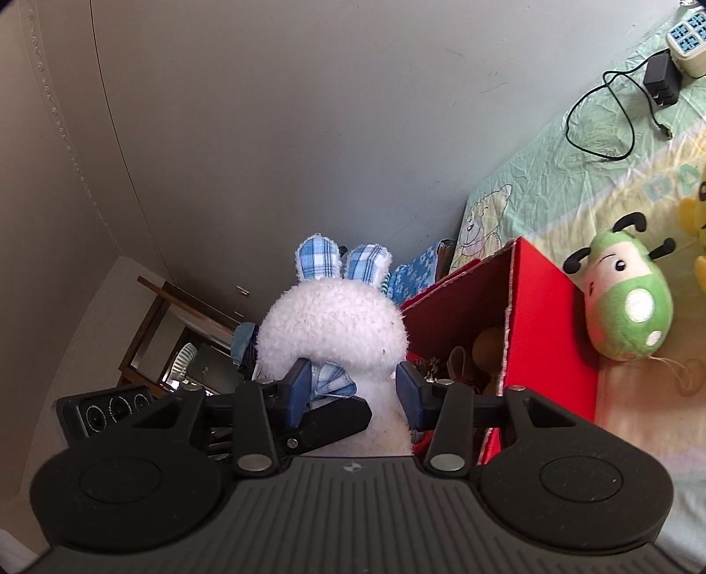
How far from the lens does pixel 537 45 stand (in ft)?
1.229

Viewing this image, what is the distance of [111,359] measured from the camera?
2279 millimetres

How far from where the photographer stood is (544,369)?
0.197 meters

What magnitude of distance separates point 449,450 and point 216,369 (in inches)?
167.25

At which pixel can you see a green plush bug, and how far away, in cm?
(626,304), 16.7 cm

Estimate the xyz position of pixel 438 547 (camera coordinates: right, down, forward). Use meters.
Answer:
(0.012, 0.038, 0.036)

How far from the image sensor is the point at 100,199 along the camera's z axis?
1.520m

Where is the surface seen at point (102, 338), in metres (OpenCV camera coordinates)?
(-2.208, 0.451, 2.254)

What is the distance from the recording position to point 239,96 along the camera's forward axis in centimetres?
69.9

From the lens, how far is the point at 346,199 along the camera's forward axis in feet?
3.030

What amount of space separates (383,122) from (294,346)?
645 millimetres

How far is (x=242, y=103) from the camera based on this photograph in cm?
72.0

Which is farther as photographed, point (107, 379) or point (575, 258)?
point (107, 379)

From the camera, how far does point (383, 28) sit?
45.9 cm

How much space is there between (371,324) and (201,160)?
1078mm

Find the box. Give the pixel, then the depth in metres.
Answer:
[551, 331], 0.213 metres

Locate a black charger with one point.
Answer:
(659,81)

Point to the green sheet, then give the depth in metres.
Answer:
[551, 176], 0.429 metres

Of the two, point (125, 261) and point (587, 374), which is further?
point (125, 261)

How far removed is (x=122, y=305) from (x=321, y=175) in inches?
98.04

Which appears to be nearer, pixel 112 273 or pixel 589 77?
pixel 589 77
